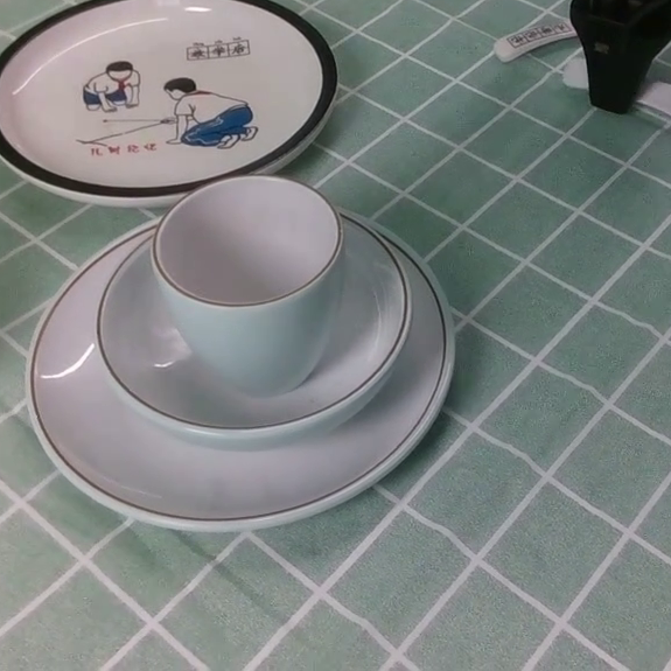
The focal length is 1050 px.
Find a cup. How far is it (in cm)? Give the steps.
Position in the image: (247, 240)
Edges: (247, 176), (247, 392)
Span in pixels = 392 - 176 = 216 px
Physical span ~ 8.8 cm
Distance = focal length * physical span / span in pixels = 1050 * 8.8 / 216 = 42.8 cm
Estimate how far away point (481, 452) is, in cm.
44.5
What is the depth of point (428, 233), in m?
0.535
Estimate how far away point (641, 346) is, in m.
0.487
